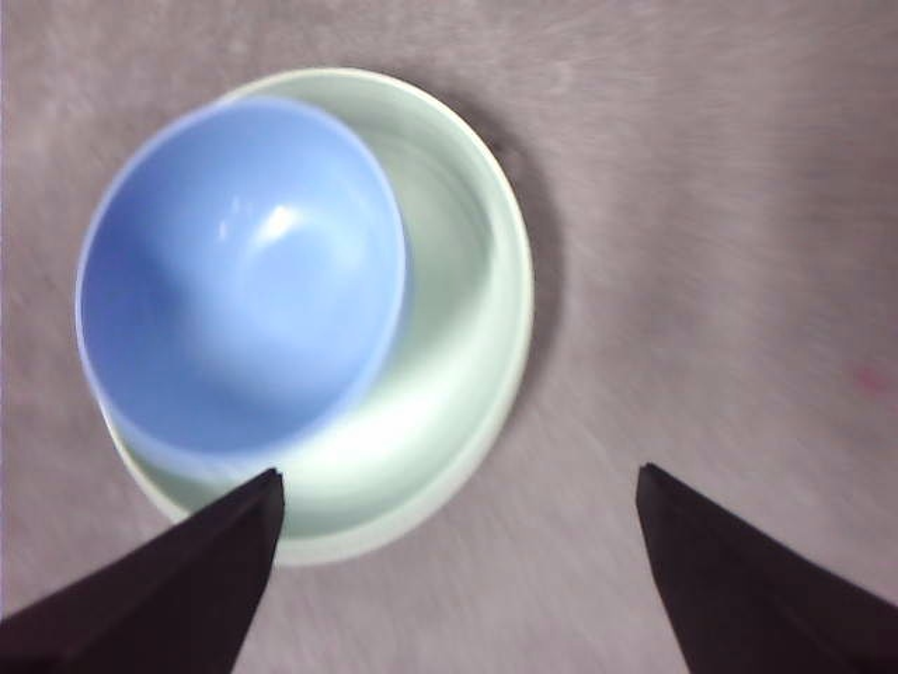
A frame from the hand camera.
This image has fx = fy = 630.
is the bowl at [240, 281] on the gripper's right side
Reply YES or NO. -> NO.
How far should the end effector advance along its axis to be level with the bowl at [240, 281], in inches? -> 7.3
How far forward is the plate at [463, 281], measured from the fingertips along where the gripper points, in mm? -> 156
